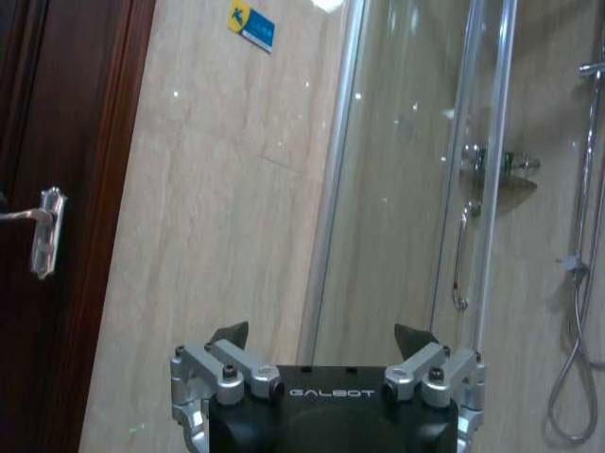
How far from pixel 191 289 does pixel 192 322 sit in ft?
0.20

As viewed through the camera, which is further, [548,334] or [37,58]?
[548,334]

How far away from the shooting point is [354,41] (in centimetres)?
92.1

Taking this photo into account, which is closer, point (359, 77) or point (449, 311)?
point (449, 311)

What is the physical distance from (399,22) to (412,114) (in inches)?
9.75

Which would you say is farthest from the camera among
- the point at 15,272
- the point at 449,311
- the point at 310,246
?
the point at 310,246

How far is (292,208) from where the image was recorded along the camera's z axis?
0.86 m

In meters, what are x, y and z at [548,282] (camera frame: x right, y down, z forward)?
(0.888, 0.145, 1.119)

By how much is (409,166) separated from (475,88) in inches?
6.90

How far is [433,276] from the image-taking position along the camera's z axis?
1.993 ft

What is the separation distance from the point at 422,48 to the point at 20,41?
0.88 m

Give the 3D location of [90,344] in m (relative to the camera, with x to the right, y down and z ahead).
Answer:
(-0.438, 0.176, 0.622)

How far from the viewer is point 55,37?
0.66 meters

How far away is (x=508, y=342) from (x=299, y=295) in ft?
2.91

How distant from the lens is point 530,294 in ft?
3.81

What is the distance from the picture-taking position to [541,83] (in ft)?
4.04

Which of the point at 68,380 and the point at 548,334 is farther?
the point at 548,334

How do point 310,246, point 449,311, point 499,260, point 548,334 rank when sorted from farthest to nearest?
point 499,260, point 548,334, point 310,246, point 449,311

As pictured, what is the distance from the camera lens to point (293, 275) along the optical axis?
2.867ft

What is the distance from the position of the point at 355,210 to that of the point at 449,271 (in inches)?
12.42

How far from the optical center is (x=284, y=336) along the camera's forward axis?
86.6cm

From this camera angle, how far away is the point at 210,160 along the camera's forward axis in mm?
742

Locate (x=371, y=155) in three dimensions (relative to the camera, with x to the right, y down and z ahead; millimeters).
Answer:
(177, -152, 837)
